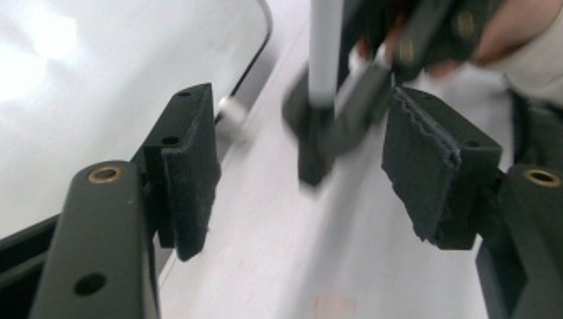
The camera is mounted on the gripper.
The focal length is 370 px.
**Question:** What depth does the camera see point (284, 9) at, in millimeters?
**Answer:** 371 millimeters

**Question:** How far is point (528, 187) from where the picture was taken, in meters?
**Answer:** 0.072 meters

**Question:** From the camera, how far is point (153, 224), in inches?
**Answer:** 3.3 inches

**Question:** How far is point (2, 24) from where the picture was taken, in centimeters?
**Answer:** 16.5 centimeters

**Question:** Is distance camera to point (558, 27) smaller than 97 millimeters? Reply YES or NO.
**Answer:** NO

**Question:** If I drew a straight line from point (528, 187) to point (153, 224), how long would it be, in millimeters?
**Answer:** 79 millimeters

